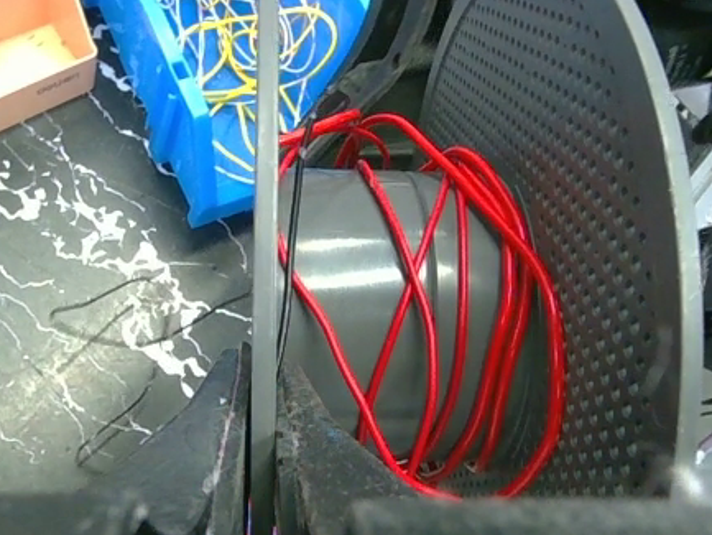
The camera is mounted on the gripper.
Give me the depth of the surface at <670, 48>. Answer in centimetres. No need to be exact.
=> 31
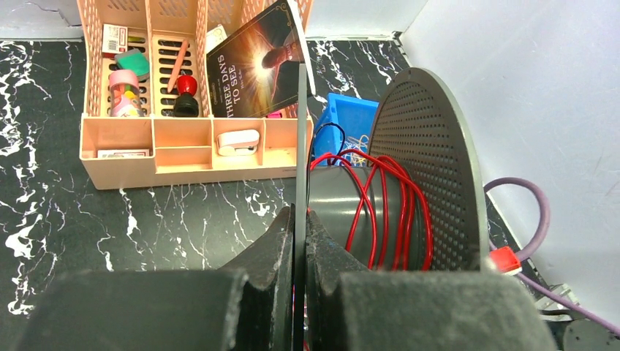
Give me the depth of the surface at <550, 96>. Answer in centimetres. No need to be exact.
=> 62
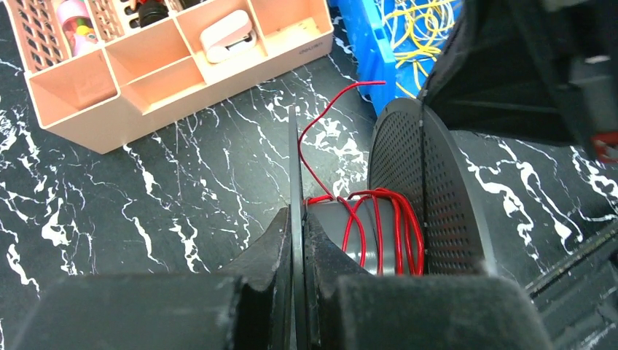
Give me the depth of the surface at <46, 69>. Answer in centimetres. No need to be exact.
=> 32
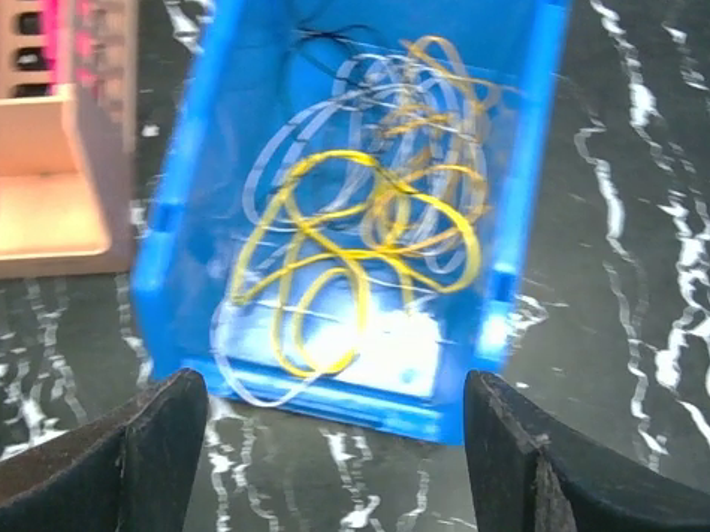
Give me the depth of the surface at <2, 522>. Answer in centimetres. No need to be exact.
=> 6
